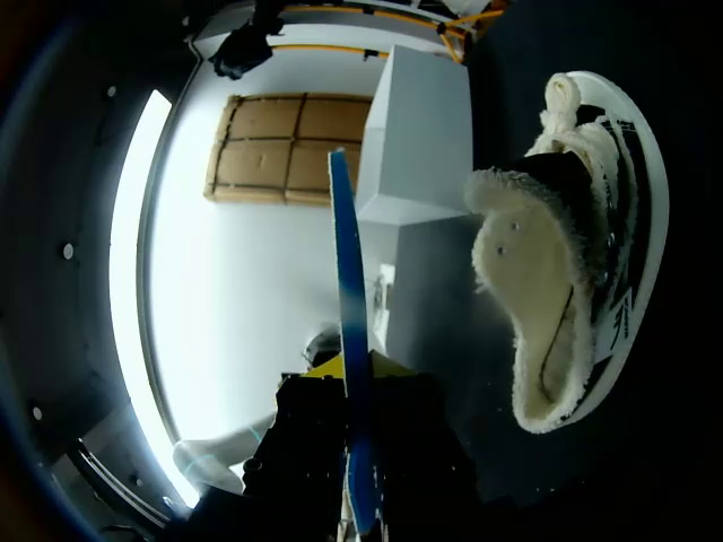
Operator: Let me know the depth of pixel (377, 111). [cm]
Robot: approx. 51.9 centimetres
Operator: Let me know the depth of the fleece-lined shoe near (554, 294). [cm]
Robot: approx. 12.2 centimetres
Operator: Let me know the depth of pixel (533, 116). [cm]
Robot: approx. 17.1 centimetres
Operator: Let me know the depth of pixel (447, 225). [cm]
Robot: approx. 39.2 centimetres
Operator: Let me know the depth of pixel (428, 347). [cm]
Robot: approx. 41.5 centimetres
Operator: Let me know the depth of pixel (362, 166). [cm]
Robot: approx. 64.1 centimetres
